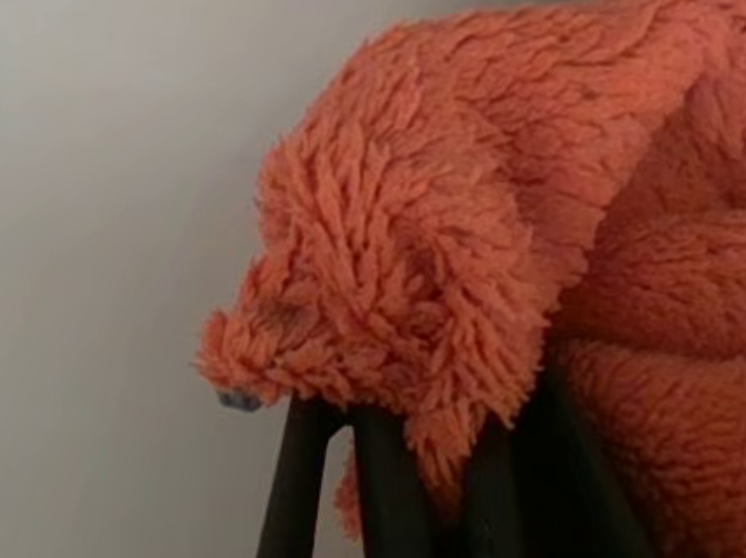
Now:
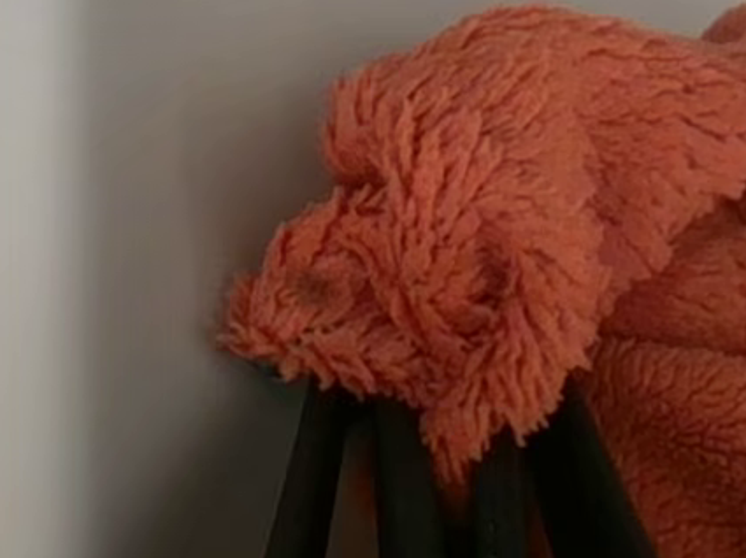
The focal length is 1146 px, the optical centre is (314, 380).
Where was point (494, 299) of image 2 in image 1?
moved
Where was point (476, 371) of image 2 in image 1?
moved
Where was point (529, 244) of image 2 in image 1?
moved
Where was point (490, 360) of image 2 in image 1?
moved
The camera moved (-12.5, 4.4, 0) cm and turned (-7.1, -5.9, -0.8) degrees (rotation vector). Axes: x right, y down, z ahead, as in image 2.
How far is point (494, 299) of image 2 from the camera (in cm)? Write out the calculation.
In image 1: it moved, so can't triangulate
Depth ≈ 11.0 cm
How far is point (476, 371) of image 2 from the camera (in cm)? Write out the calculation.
In image 1: it moved, so can't triangulate
Depth ≈ 10.8 cm
